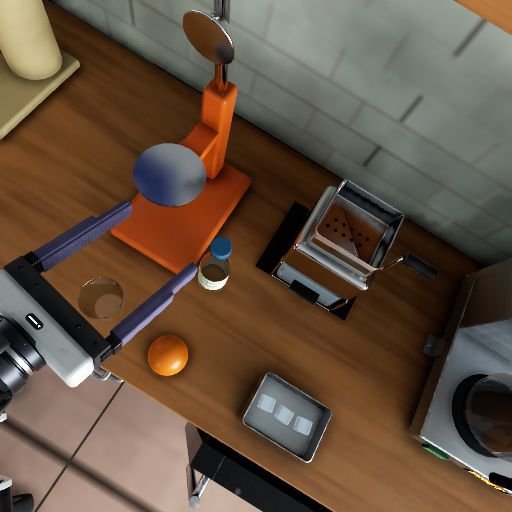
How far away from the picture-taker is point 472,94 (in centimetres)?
60.4

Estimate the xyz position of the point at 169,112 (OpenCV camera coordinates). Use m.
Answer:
(-0.200, -0.332, 0.894)

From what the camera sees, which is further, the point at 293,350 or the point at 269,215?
the point at 269,215

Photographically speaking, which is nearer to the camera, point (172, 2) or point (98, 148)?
point (172, 2)

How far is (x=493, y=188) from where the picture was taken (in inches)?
28.64

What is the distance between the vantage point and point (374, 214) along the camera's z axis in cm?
68.4

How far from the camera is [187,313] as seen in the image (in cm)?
75.5

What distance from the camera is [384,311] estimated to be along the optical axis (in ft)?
2.734

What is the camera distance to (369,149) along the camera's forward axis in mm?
805

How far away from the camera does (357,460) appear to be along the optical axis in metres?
0.726

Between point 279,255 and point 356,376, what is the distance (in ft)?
0.955

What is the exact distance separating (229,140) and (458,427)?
29.77 inches

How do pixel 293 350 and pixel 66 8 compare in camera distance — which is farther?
pixel 66 8

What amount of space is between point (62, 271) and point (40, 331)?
0.416 meters

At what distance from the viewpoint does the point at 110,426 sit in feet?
4.844

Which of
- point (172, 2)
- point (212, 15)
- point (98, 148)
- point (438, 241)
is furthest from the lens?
point (438, 241)

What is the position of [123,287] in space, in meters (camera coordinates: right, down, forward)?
(-0.257, 0.061, 0.748)

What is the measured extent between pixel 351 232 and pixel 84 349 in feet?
1.528

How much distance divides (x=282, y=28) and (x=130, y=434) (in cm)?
144.7

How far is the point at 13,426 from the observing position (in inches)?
55.87

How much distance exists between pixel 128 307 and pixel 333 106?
559mm

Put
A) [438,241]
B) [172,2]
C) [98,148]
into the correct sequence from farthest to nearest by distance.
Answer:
[438,241] → [98,148] → [172,2]

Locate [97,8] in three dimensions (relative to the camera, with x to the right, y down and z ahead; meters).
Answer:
(-0.359, -0.560, 0.874)
